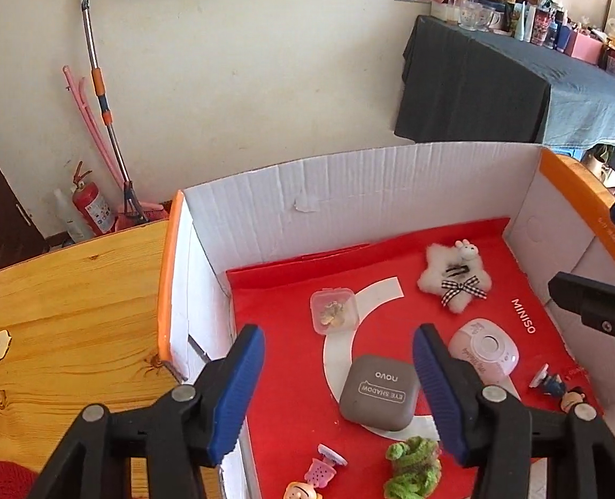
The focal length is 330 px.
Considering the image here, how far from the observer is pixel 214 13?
826 millimetres

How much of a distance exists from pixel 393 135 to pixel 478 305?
1263 mm

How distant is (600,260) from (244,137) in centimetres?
122.5

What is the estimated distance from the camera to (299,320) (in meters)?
0.244

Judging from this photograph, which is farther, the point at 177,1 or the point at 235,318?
the point at 177,1

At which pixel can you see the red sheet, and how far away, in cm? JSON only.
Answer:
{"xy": [284, 304], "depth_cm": 25.3}

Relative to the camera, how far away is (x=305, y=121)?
1.218 metres

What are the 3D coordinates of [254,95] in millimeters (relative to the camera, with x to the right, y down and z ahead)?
(-203, -556, 1092)

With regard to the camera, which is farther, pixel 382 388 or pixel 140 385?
pixel 140 385

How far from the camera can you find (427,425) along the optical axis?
0.183m

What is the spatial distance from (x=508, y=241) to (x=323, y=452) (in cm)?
25.1

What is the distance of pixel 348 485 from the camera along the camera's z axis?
16.2cm

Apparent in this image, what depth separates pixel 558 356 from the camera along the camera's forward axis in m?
0.194

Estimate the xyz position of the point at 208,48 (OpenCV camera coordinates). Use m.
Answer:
(-0.347, -0.669, 0.916)

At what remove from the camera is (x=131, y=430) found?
2.61 inches

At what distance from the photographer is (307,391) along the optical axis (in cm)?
20.8

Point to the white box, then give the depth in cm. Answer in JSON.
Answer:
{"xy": [364, 181], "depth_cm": 21.6}

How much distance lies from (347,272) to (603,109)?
3.061ft

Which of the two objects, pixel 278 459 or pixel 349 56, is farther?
pixel 349 56
